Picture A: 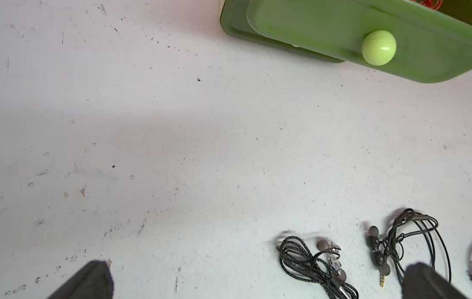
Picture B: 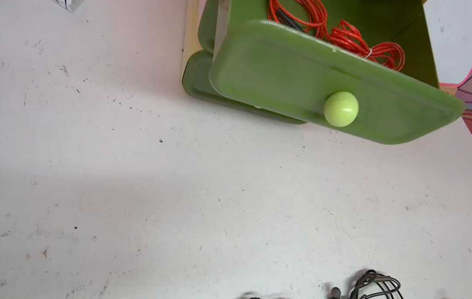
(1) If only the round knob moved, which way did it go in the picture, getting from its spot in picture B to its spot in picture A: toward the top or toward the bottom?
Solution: toward the top
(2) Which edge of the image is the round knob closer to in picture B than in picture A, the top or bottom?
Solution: bottom
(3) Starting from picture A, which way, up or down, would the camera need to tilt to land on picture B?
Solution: up
